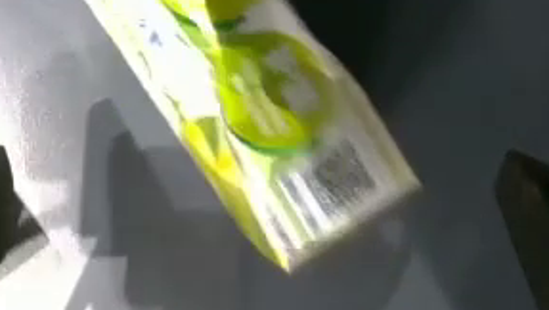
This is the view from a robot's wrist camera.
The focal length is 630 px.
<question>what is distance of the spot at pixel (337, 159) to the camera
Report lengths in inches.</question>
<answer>6.0 inches</answer>
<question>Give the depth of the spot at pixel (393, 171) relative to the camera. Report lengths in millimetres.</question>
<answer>160 millimetres</answer>
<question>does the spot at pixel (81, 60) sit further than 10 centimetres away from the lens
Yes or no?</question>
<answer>yes</answer>
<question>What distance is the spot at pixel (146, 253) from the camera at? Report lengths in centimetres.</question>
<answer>19.3 centimetres</answer>
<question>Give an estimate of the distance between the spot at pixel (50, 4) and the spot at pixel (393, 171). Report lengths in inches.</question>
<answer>4.3 inches</answer>
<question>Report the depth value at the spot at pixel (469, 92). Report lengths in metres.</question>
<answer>0.222 metres</answer>
